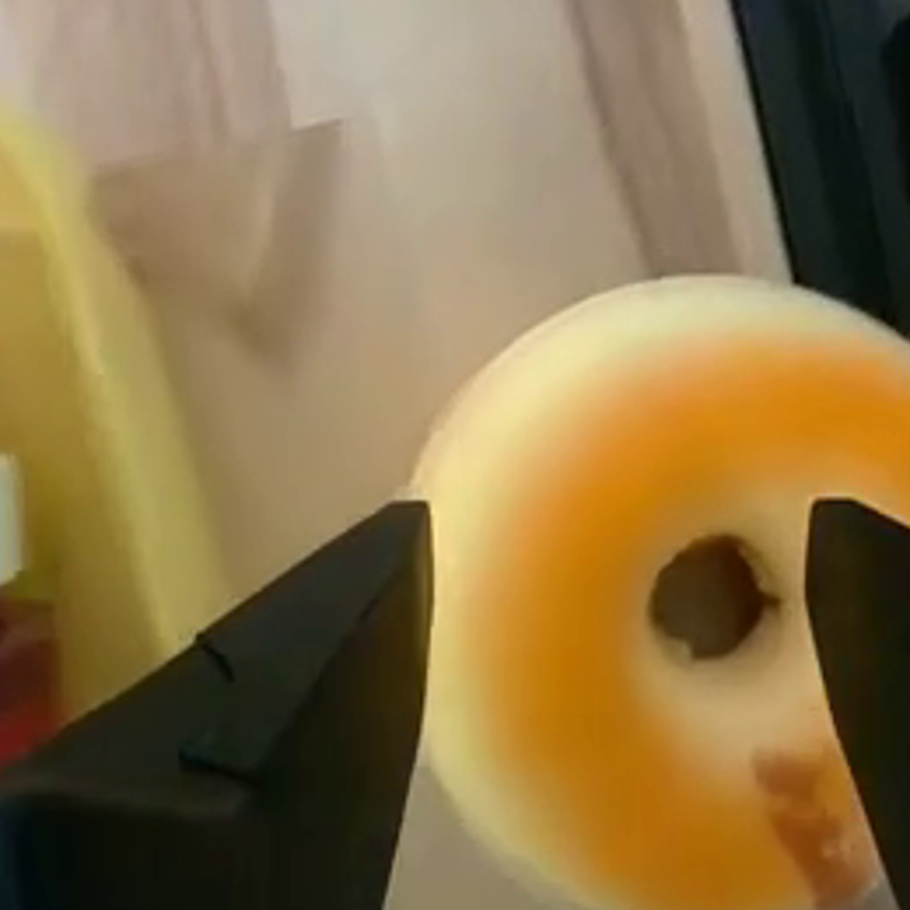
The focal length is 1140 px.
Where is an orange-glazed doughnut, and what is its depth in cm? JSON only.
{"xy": [708, 593], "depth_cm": 13.7}
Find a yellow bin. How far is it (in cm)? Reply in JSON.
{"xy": [148, 351], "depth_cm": 15.0}
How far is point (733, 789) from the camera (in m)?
0.131
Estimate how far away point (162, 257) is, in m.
0.150
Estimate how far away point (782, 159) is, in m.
0.162
